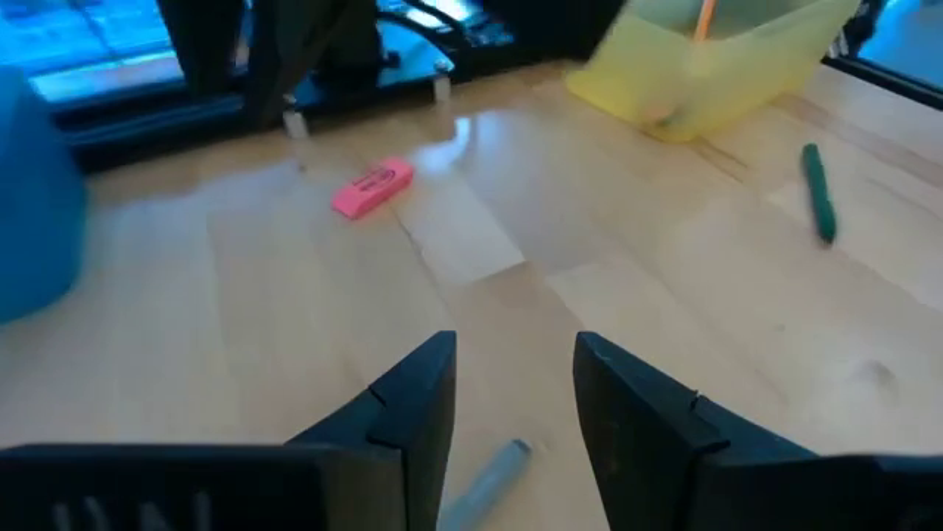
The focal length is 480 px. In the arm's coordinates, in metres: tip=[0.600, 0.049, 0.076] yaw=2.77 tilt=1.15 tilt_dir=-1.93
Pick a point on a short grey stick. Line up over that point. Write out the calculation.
Short grey stick: at (486, 480)
Going straight down, the gripper lands at: (517, 484)
Gap right in the picture ≈ -0.011 m
Gap up in the picture ≈ 0.000 m
Picture right, in the arm's axes = (cos(yaw), sin(yaw)) = (cos(2.77), sin(2.77)) = (-0.932, 0.363)
Picture up, in the arm's axes = (-sin(yaw), cos(yaw)) = (-0.363, -0.932)
Move = gap right × picture right + gap up × picture up = -0.011 × (-0.932, 0.363) + 0.000 × (-0.363, -0.932) = (0.010, -0.004) m
Target = tip + move = (0.600, 0.049) + (0.010, -0.004) = (0.610, 0.045) m
Length of the move = √(0.010² + (-0.004)²) = 0.011 m
Lined up before moving (within 0.02 m)? 0.011 < 0.02, so yes
